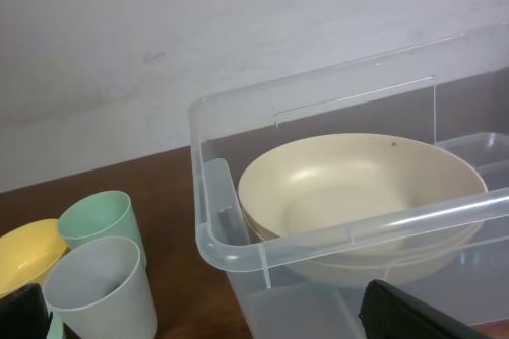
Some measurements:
Ignoring sideways offset, the container located at (438, 92) is ahead of the fingertips along the approach axis by 32.8 centimeters.
In this image, the green cup located at (100, 217) sits on the gripper's left.
To line up with the container located at (438, 92), the gripper must shift right.
